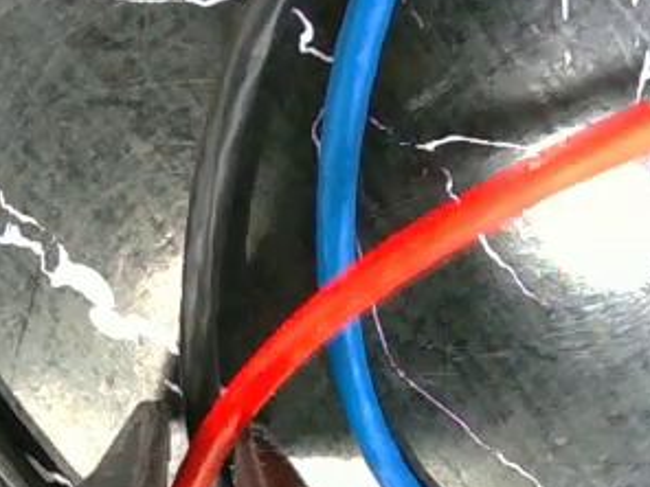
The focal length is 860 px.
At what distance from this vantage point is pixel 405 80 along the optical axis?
13.1 cm

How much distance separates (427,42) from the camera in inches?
5.10

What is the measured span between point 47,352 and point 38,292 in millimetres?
11

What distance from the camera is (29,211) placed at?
14.2 cm

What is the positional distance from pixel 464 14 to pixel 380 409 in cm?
6.3

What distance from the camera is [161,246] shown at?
0.142m

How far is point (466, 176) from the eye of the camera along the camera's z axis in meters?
0.134

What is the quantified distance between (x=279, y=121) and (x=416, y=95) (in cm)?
2.1

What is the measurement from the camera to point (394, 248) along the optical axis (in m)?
0.123

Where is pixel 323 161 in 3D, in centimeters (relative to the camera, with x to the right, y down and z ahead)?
(0.0, -1.2, 13.0)

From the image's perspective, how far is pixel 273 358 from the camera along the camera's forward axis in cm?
12.8

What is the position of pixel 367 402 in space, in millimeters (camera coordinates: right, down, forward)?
(7, 26, 141)

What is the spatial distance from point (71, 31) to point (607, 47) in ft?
0.257

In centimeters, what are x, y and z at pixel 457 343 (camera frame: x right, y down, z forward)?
(2.1, 1.6, 14.1)

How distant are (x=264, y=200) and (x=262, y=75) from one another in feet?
0.063

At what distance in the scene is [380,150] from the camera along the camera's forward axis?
5.28 inches

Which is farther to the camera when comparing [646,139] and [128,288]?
[128,288]

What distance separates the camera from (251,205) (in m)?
0.138

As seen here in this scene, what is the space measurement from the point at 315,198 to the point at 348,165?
0.40 inches
